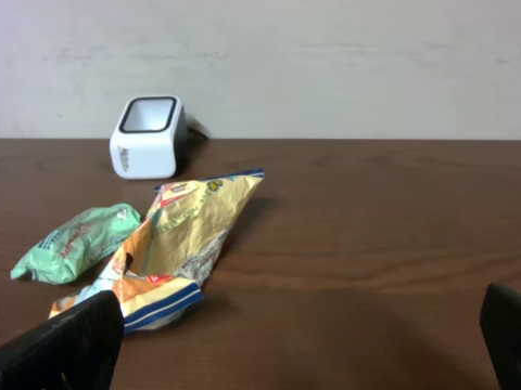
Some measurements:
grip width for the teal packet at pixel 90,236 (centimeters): 4.8
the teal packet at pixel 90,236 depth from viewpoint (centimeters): 34.1
